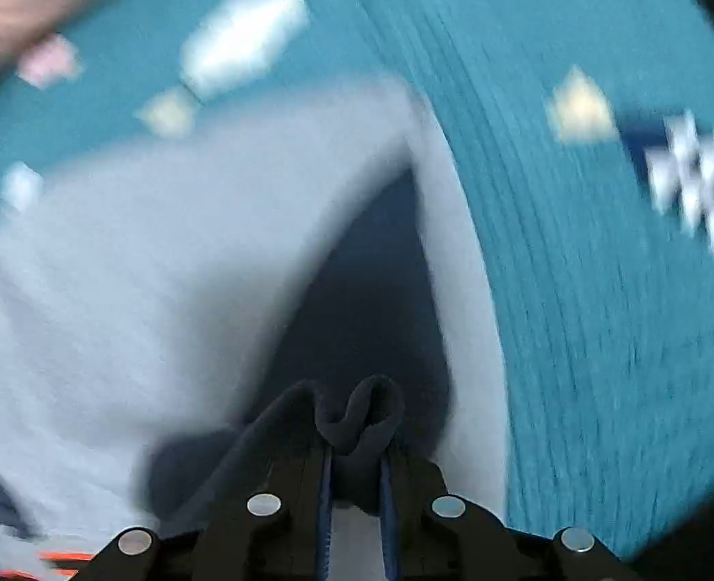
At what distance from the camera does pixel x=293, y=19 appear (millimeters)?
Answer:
Maybe 251 millimeters.
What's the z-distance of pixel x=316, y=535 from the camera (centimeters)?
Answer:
Roughly 7.1 centimeters.
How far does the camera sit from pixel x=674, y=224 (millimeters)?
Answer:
Roughly 169 millimeters from the viewpoint.
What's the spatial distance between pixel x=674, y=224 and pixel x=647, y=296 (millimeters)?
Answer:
They're about 44 millimeters apart.
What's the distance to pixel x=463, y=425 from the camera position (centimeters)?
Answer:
Close to 17.7 centimeters.
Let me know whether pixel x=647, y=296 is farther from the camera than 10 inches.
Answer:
no
